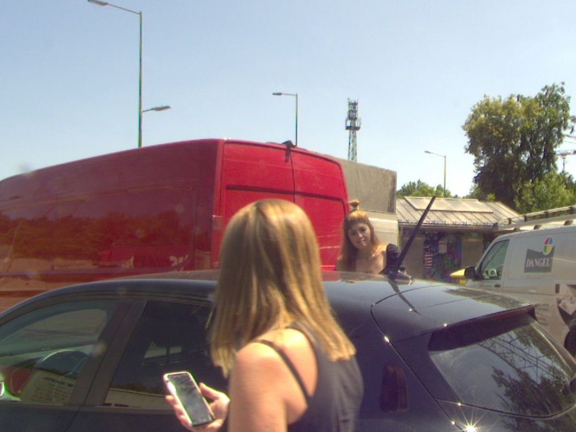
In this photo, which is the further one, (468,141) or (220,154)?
(468,141)

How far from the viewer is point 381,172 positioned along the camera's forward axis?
9.23m

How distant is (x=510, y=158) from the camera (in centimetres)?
6049

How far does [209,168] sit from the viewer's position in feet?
17.2

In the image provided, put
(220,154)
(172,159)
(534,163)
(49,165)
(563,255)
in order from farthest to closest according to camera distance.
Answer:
(534,163) > (49,165) > (563,255) > (172,159) > (220,154)

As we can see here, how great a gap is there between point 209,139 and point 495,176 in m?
61.9

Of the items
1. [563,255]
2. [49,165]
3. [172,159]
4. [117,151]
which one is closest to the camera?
[172,159]

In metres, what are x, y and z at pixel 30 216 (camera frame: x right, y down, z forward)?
(-2.79, 0.02, 7.41)

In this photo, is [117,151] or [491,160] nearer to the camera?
[117,151]

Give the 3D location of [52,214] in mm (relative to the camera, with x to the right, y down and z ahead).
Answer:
(-2432, 8, 7027)

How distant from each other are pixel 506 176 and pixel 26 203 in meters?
59.7

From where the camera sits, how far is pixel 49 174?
725 cm

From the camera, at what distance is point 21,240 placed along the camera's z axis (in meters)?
7.53

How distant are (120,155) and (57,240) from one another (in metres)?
1.31

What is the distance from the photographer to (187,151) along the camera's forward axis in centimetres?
547

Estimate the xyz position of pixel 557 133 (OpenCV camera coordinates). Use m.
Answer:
(27.80, -8.41, 59.64)

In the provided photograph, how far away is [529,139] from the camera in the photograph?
2372 inches

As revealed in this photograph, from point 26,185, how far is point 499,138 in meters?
57.8

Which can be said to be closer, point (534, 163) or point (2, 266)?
point (2, 266)

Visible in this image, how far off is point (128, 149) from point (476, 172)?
60.4m

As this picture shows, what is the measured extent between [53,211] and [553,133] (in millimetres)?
61434

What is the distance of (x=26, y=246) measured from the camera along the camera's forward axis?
24.2ft

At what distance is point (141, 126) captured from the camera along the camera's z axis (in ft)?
95.8
